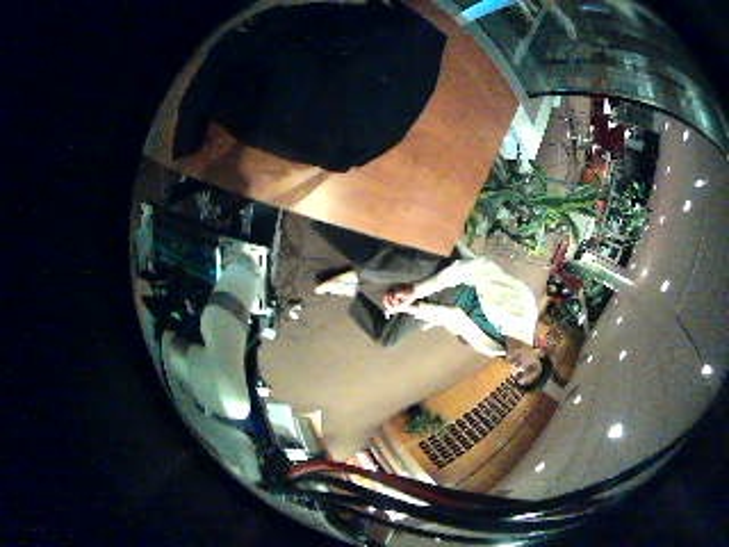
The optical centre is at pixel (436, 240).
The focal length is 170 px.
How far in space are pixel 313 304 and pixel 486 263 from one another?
1258 millimetres

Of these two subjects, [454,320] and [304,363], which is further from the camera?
[304,363]

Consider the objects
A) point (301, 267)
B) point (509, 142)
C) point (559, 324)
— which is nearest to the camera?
point (301, 267)

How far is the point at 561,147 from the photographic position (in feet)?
8.641

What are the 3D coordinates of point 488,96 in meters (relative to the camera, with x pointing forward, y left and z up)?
(0.393, -0.150, 0.421)

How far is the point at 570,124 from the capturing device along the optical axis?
2.505 metres

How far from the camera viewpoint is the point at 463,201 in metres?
0.489

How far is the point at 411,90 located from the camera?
0.930 feet

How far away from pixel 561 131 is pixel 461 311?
3788mm

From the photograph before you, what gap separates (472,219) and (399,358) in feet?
7.054

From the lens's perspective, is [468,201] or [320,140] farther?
[468,201]

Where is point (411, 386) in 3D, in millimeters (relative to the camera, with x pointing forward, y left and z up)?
(2563, 490, -2715)

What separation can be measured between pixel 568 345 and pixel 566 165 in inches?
246.05

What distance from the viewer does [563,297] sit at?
4529 mm

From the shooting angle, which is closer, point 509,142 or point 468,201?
point 468,201

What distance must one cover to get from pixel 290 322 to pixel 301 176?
1.387 meters

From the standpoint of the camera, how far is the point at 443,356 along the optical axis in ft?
9.035

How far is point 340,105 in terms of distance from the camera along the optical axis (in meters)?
0.227

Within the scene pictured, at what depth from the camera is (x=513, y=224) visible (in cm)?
248.8

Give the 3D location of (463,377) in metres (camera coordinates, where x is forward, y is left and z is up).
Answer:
(4.117, -0.761, -3.964)

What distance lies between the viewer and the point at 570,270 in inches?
158.65

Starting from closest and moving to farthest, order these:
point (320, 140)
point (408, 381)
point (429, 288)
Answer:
1. point (320, 140)
2. point (429, 288)
3. point (408, 381)

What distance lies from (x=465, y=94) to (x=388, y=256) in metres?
0.594
